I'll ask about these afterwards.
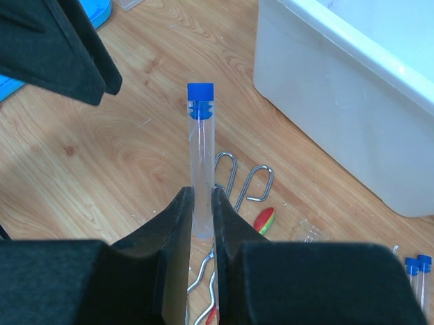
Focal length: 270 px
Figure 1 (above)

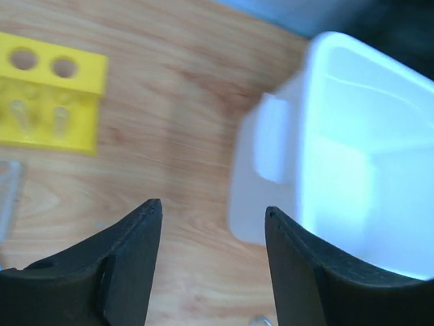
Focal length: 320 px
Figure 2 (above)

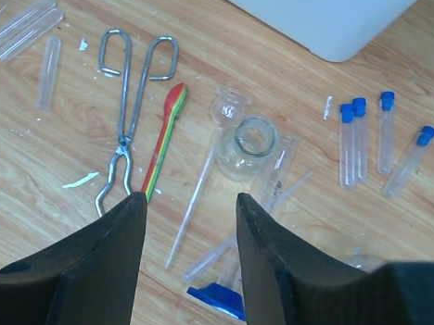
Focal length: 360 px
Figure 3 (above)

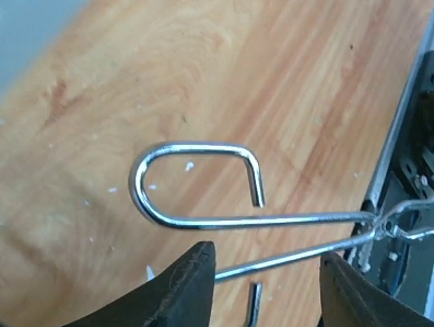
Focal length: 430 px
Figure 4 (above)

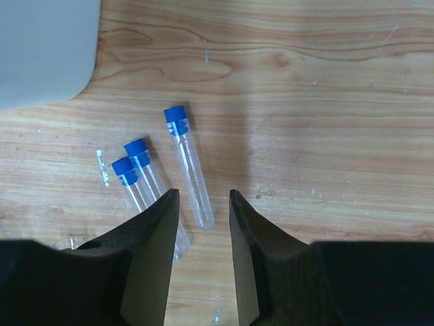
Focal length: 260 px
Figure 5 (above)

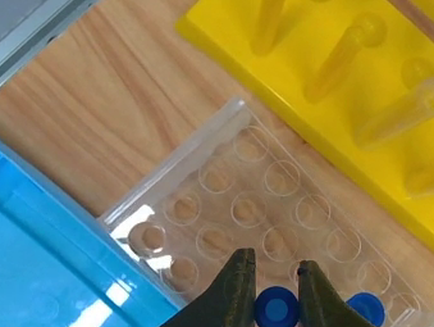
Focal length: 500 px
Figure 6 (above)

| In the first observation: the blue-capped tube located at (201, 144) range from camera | 13.3 cm |
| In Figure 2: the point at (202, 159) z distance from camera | 42.3 cm |
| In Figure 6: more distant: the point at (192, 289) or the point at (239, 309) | The point at (192, 289) |
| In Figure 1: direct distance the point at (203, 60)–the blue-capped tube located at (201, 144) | 30.9 cm |
